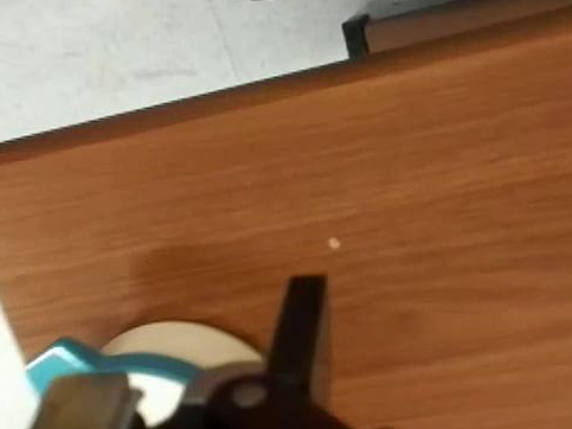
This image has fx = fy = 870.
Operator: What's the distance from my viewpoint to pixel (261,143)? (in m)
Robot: around 0.411 m
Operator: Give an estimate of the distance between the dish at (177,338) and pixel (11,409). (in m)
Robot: around 1.205 m
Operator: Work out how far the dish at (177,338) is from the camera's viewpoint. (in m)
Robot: around 0.437 m
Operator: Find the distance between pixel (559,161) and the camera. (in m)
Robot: around 0.374 m
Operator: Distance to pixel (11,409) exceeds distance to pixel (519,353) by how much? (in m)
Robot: around 1.130 m
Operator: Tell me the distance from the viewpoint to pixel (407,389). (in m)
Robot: around 0.436 m
